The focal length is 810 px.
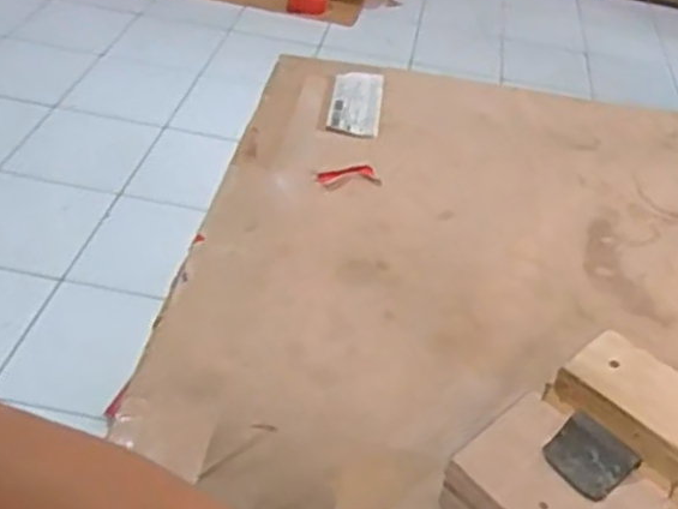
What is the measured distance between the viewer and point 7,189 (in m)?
1.89

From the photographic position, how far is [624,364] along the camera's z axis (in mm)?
397

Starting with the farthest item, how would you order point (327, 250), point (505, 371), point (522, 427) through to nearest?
point (327, 250)
point (505, 371)
point (522, 427)

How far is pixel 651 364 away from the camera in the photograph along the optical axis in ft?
1.31

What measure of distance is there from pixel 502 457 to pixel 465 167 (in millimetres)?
270

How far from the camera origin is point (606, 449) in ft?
1.16

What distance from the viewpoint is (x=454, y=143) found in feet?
1.96

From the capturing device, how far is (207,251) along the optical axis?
0.49 metres

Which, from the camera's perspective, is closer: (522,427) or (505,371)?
(522,427)

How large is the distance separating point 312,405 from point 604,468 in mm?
140

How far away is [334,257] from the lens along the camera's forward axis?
490mm

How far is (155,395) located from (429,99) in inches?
14.01

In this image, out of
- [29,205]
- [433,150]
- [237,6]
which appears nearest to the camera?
[433,150]

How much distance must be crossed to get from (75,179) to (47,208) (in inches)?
4.42

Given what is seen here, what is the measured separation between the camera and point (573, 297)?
0.48 metres

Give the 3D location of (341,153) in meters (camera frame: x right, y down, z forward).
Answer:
(0.003, -0.075, 0.578)

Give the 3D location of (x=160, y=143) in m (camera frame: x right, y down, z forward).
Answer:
(-0.449, -0.288, 2.050)

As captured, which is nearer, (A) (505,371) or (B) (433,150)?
(A) (505,371)

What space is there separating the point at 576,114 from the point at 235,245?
316mm

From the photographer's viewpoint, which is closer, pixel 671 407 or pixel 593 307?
pixel 671 407

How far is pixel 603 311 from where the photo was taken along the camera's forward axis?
46.9 cm

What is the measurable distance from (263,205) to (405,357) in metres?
0.14

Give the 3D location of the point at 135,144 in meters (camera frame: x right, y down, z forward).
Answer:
(-0.504, -0.280, 2.019)
